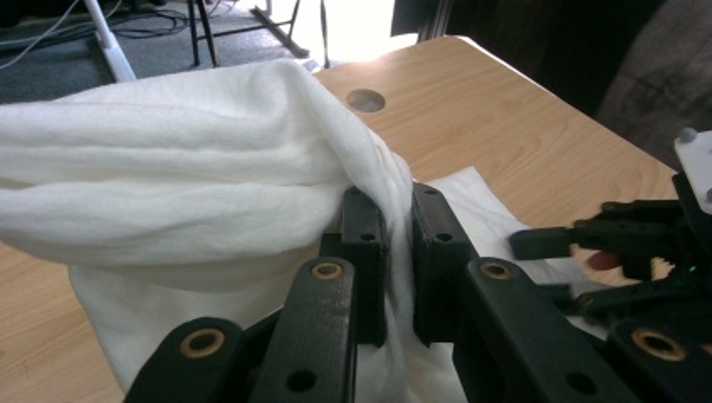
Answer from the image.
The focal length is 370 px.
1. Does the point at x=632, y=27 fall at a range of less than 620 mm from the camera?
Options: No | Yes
No
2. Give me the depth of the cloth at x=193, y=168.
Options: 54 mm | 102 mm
102 mm
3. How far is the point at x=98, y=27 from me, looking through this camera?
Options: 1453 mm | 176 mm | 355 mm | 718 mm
1453 mm
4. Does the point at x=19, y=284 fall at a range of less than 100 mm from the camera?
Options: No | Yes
No
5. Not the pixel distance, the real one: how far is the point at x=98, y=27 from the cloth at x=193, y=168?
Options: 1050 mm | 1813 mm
1813 mm
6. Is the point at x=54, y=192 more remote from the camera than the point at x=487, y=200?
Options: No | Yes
No
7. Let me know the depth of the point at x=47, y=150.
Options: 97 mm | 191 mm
97 mm
